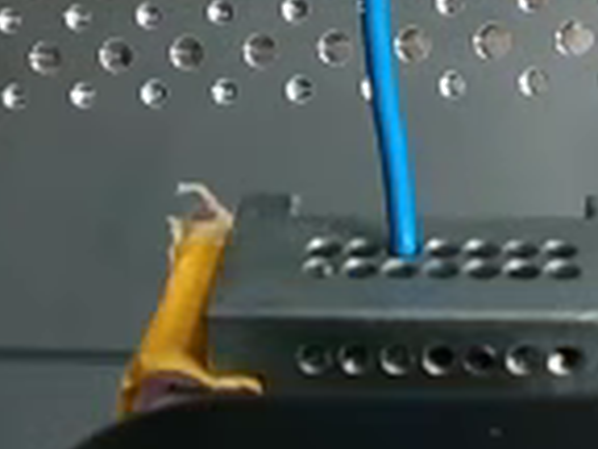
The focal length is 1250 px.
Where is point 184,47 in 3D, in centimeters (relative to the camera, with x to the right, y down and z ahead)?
(-2.9, -4.5, 32.3)

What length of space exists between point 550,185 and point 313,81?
6.5 cm

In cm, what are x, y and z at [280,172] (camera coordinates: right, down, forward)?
(-0.5, -1.3, 31.9)

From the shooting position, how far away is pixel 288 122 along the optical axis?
1.037 ft

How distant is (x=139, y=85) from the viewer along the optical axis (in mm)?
329

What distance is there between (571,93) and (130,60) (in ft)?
0.374

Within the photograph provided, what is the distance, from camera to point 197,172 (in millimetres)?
326

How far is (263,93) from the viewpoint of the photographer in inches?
12.49

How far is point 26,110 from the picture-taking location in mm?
341

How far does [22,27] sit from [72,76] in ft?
0.061

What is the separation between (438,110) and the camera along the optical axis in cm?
30.3

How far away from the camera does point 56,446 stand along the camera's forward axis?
352 mm

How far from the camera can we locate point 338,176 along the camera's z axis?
1.028 ft

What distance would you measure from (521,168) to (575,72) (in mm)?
26

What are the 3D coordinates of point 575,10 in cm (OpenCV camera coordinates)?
(6.5, -5.0, 28.8)

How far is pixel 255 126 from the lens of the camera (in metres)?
0.319
